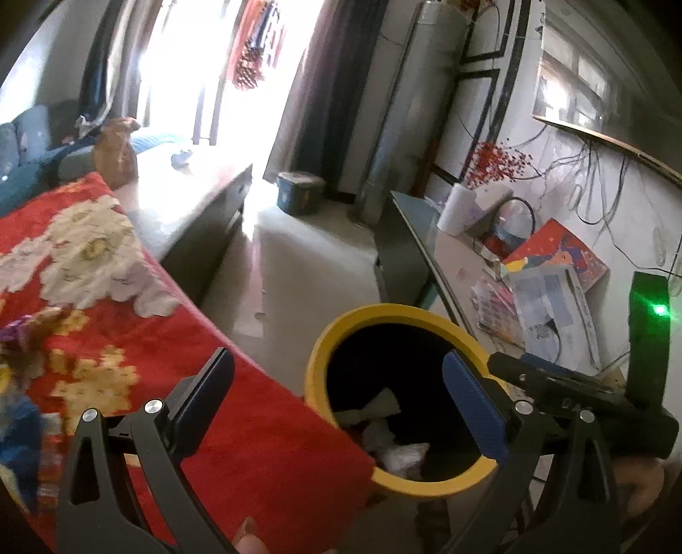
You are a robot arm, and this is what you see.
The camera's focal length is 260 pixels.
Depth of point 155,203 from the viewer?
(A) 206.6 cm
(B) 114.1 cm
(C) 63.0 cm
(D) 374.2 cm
C
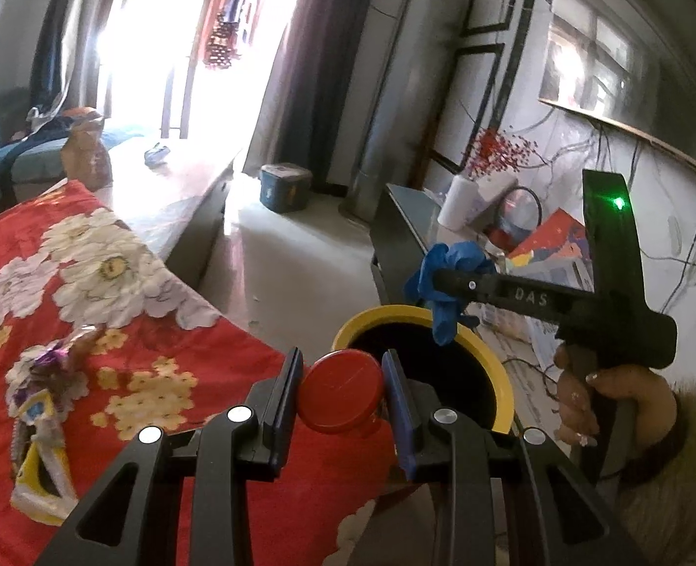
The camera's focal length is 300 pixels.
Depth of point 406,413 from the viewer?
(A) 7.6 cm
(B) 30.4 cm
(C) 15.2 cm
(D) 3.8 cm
A
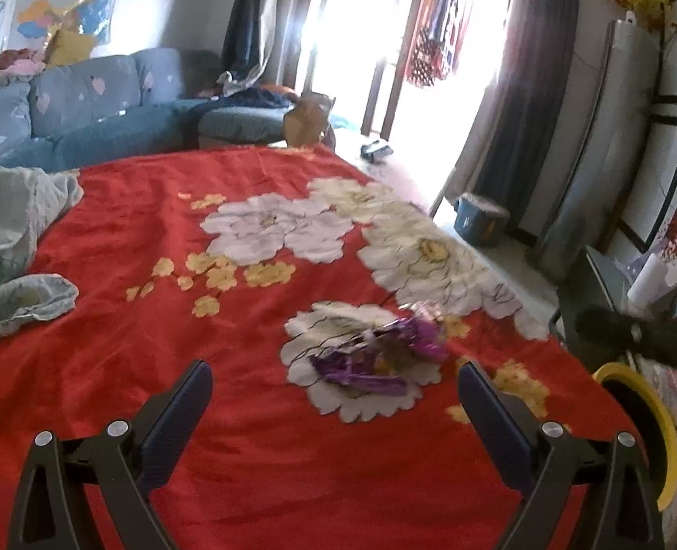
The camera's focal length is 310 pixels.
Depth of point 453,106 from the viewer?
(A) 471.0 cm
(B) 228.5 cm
B
